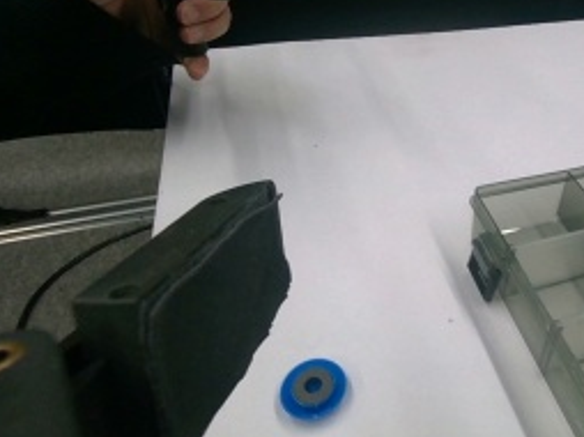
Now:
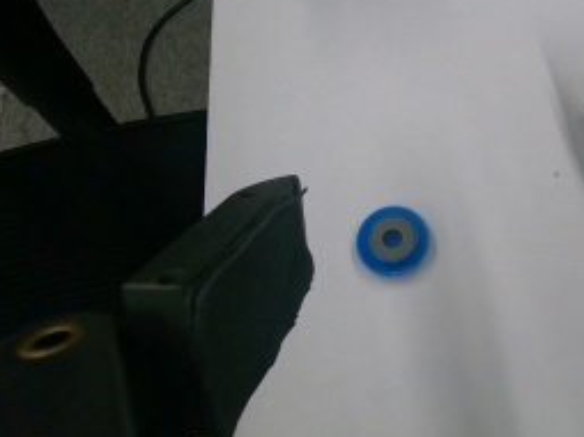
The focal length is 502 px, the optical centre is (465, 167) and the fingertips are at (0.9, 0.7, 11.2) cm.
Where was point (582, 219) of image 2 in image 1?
[475, 353]
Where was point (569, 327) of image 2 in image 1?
out of view
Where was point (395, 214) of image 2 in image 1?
[315, 365]
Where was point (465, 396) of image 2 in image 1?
out of view
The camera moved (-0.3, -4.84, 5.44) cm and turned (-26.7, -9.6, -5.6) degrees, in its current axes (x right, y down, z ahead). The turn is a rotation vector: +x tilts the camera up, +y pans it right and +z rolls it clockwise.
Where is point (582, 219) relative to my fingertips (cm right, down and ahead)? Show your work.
Match in image 1: (475, 353)
Lens distortion: small
With the camera's turn undone = (475, 353) rotated by (26.7, 9.6, 5.6) degrees = (552, 116)
Shift in y = 116 - 219 = -103 px
Pixels from centre = 116 - 167 = -51 px
Depth = (focal length * move down - pixels from centre * move ahead) / shift = (502 * (-4.84) - (-51) * 5.44) / (-103) = (-2429.68 - (-277.44)) / (-103) = -2152.24 / (-103) = 20.9 cm
Right of the camera = (x - centre x) * depth / focal length = (582 - 465) * 20.9 / 502 = 4.9 cm
Down from the camera = (y - centre y) * depth / focal length = (219 - 167) * 20.9 / 502 = 2.2 cm
Offset = (right, down, depth) - fingertips = (4.9, 2.2, 20.9) - (0.9, 0.7, 11.2) = (4.0, 1.5, 9.7) cm
Is that point where the fingertips would close? no
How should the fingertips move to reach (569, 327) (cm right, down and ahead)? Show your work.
Match in image 1: out of view, so can't triangulate
Estimated depth ~ 19.2 cm
Right of the camera = (x - centre x) * depth / focal length = (569 - 465) * 19.2 / 502 = 4.0 cm
Down from the camera = (y - centre y) * depth / focal length = (327 - 167) * 19.2 / 502 = 6.1 cm
Offset = (right, down, depth) - fingertips = (4.0, 6.1, 19.2) - (0.9, 0.7, 11.2) = (3.1, 5.4, 8.0) cm
Is that point where the fingertips would close? no
